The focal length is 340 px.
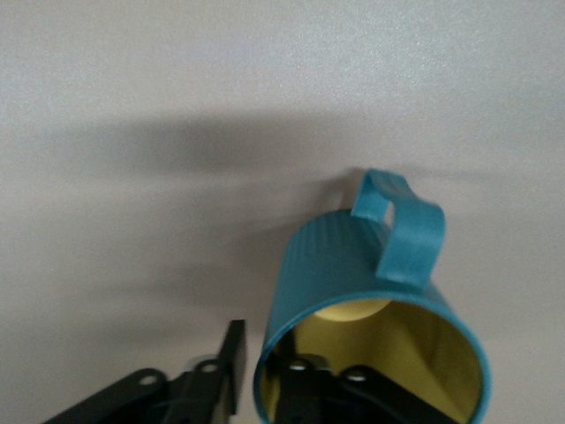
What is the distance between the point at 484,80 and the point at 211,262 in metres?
0.18

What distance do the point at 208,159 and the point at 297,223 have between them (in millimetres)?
61

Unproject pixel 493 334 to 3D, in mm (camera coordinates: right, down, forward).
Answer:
(130, 75, 210)

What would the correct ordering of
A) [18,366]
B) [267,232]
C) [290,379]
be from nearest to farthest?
1. [290,379]
2. [267,232]
3. [18,366]

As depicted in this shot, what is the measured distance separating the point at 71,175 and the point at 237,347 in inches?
5.54

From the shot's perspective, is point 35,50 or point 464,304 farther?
point 464,304

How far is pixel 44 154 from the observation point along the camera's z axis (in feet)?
0.63

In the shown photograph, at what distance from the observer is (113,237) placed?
0.21 m

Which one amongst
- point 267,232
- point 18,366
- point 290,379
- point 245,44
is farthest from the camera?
point 18,366

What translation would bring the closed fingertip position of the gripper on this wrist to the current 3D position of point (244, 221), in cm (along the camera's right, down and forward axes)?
(-1.3, -5.5, 3.3)

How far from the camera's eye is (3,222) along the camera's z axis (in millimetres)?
207

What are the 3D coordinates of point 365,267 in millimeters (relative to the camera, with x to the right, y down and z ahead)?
(30, 20, 124)

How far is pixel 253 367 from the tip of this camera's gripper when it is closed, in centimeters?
8.0

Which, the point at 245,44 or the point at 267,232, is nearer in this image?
the point at 245,44

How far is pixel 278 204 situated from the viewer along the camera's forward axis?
0.19 metres

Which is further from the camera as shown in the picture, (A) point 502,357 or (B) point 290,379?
(A) point 502,357

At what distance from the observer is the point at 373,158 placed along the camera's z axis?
0.18 meters

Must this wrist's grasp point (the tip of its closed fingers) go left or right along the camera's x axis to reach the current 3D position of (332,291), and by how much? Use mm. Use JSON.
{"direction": "right", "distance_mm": 27}

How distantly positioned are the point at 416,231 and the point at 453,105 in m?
0.10

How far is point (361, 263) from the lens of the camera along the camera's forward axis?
0.13 metres

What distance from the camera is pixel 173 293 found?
21.5 cm

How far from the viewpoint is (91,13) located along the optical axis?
168 millimetres

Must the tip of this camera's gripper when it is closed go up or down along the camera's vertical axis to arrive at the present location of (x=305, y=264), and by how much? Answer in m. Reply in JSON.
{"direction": "up", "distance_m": 0.038}

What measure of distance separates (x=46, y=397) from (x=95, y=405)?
0.21m

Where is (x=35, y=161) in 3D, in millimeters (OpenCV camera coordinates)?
(-143, -30, 194)

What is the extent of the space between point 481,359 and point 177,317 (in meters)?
0.17

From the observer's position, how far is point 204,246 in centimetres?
20.4
